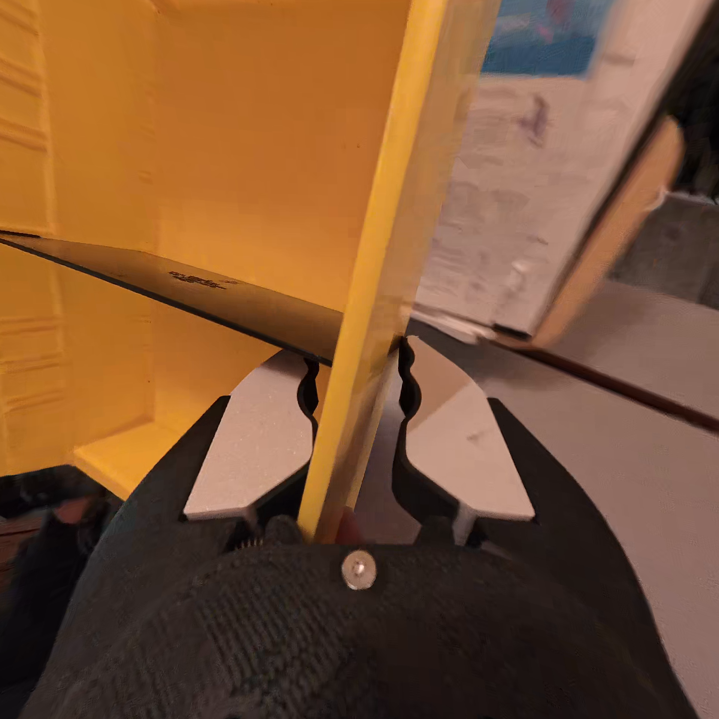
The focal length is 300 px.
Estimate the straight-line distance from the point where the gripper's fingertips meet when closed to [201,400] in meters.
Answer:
0.13

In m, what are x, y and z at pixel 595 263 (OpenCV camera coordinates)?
(0.220, -0.089, 0.281)

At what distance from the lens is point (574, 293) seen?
30.4 centimetres

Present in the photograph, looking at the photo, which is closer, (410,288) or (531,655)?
(531,655)

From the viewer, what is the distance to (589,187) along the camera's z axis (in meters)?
0.25

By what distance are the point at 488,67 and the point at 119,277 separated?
0.31 metres

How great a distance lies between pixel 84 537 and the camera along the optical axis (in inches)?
16.02

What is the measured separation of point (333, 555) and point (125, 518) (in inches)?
1.73

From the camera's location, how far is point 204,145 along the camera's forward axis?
16.1cm

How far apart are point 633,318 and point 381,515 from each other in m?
0.46

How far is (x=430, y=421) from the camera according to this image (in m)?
0.08

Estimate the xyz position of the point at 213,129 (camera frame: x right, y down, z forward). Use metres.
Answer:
(-0.076, -0.120, 0.157)

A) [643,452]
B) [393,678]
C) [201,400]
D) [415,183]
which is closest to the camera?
[393,678]

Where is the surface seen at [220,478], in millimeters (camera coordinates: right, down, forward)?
(-32, 27, 69)

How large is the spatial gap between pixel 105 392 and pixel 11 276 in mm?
79

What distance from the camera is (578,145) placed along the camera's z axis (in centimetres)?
24.0

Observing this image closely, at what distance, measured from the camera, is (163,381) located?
0.21 m

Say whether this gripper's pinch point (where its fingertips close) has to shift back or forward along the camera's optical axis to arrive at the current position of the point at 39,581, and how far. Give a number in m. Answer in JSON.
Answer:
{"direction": "forward", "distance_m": 0.276}

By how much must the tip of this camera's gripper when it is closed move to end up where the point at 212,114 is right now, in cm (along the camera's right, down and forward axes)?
(-7.6, -11.8, 1.1)

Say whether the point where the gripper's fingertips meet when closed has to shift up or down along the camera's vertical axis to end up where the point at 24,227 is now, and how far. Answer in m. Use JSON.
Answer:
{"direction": "up", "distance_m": 0.054}

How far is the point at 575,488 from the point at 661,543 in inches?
17.51

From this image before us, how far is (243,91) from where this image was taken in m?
0.15

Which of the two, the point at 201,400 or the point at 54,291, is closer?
the point at 54,291

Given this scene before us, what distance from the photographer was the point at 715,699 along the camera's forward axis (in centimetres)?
29.5

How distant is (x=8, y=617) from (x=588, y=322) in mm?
914

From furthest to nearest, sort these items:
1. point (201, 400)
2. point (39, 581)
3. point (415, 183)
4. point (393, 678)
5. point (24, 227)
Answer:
point (39, 581) → point (201, 400) → point (24, 227) → point (415, 183) → point (393, 678)

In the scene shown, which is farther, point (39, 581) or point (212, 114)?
point (39, 581)
